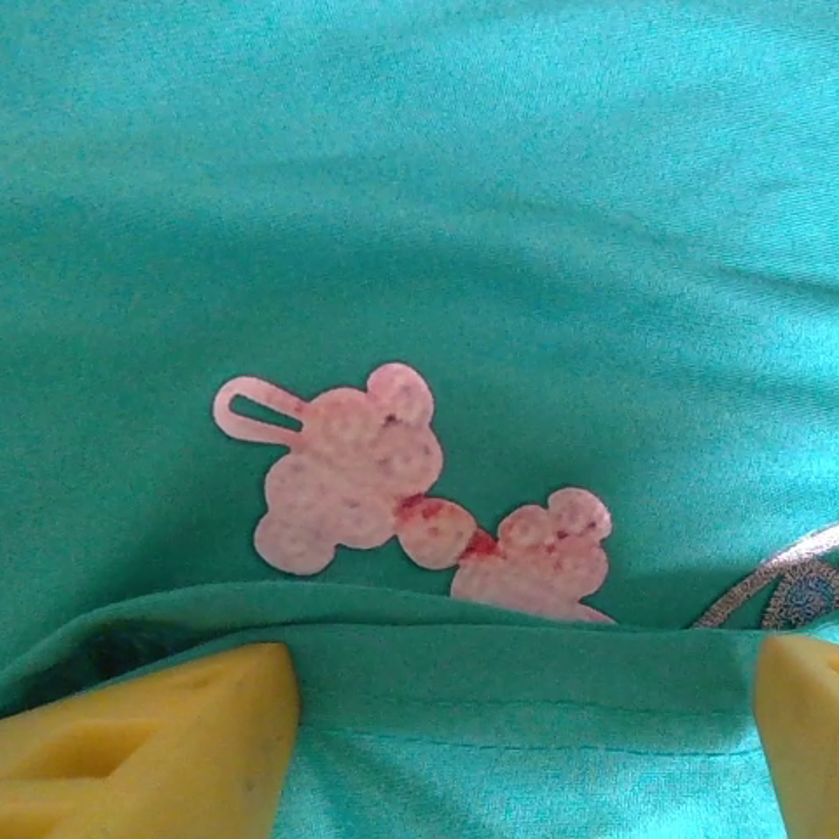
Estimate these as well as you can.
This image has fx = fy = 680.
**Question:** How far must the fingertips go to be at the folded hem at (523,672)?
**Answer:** 0.2 centimeters

